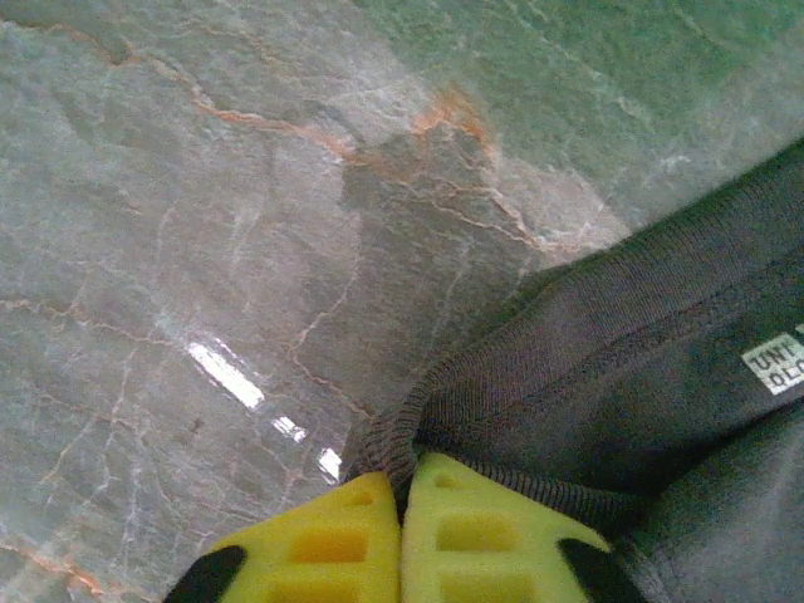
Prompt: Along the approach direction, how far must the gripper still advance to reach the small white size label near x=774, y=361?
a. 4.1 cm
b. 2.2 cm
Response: b

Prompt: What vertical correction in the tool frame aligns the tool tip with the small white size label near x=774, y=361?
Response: 1.5 cm up

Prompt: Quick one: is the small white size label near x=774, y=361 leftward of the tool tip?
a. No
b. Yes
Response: a

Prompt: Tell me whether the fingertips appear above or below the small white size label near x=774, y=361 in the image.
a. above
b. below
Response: b

